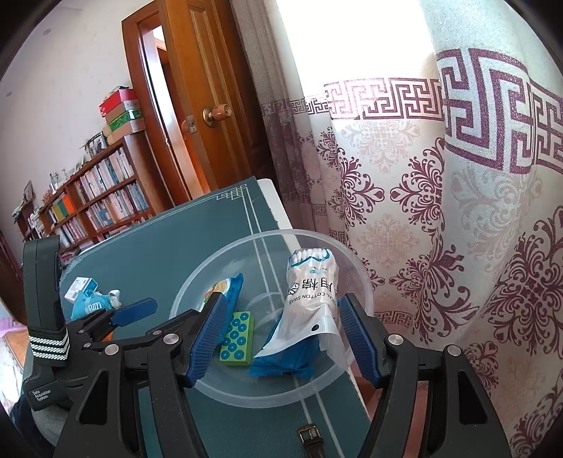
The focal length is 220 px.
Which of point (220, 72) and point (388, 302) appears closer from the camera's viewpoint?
point (388, 302)

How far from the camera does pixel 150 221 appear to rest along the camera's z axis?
1.812 ft

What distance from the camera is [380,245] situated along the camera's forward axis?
296 millimetres

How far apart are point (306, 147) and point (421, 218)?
1.769 feet

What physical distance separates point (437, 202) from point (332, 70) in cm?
20.5

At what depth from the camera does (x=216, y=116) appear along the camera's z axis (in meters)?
0.557

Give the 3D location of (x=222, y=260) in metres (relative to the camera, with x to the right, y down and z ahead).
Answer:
(-0.083, 0.031, 0.295)

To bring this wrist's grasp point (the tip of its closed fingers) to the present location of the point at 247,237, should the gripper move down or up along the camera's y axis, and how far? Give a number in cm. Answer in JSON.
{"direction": "up", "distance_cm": 3.7}

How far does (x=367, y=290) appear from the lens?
19.2cm

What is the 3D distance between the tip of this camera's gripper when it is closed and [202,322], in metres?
0.056

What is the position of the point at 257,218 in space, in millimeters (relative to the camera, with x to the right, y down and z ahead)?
(-48, -38, 411)

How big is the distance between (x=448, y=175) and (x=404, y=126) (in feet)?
0.508

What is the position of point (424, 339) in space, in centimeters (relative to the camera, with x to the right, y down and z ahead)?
(11.4, 8.1, 13.2)

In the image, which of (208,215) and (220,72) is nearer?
(208,215)

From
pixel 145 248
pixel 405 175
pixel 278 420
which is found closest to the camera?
pixel 278 420

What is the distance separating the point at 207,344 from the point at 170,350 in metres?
0.020

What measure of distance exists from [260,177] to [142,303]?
79.7 centimetres

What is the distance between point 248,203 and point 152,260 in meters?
0.244

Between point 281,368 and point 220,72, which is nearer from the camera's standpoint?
point 281,368

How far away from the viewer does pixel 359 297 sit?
0.199 metres

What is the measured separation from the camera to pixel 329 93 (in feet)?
0.706

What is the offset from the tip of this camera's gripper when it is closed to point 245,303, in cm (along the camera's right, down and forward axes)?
(-4.6, 4.3, 12.6)

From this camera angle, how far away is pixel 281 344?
0.496 ft

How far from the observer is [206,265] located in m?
0.283

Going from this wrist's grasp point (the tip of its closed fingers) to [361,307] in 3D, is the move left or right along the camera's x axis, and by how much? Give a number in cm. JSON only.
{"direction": "right", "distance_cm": 3.8}

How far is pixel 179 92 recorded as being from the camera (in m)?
0.475

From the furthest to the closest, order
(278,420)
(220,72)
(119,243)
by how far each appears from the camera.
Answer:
1. (220,72)
2. (119,243)
3. (278,420)
